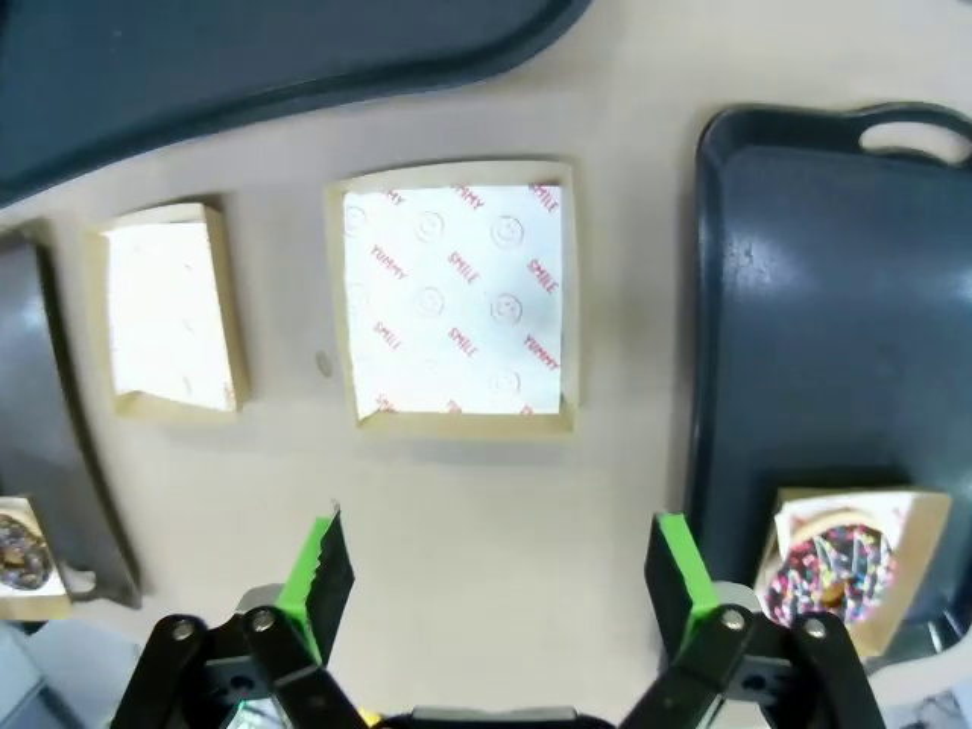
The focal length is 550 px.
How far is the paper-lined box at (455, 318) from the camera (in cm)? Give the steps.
Actual size ≈ 15.8 cm
Endpoints: (447, 164), (461, 434)
Size in pixels = √((461 - 447)² + (434 - 164)²) = 270 px
Depth = focal length · actual size / size in pixels = 550 · 15.8 / 270 = 32.2 cm
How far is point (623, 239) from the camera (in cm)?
28.7
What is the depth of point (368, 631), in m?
0.422
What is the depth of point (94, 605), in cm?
51.5
